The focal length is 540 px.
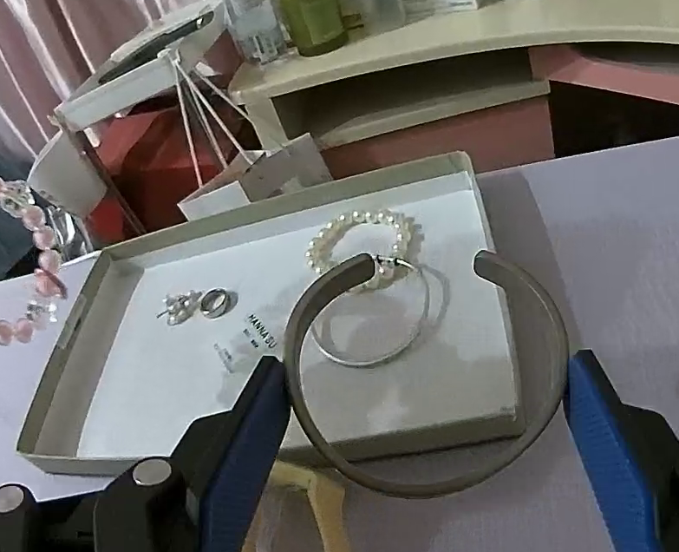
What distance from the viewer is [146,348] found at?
346 millimetres

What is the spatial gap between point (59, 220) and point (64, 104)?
0.964 ft

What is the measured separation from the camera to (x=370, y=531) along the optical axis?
8.29 inches

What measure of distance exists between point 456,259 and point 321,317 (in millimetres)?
84

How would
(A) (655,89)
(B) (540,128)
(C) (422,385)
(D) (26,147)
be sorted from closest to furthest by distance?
(C) (422,385), (A) (655,89), (B) (540,128), (D) (26,147)

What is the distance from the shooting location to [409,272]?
307 mm

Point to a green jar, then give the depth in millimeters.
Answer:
(311, 10), 613 millimeters

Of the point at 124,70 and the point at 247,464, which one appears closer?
the point at 247,464

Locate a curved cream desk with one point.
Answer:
(647,20)

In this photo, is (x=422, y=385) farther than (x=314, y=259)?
No

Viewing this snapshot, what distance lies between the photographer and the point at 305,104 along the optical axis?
701 mm

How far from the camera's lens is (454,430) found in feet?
0.682

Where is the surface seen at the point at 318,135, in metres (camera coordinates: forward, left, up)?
(0.689, 0.030, 0.183)

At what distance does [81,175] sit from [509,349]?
645 millimetres

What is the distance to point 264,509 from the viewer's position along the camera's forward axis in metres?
0.235

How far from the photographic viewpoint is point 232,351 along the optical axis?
31.5cm

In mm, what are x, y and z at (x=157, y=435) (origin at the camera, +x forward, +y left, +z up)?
(289, 107, -92)

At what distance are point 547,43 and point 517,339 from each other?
476 millimetres

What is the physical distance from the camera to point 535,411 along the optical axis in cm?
21.9
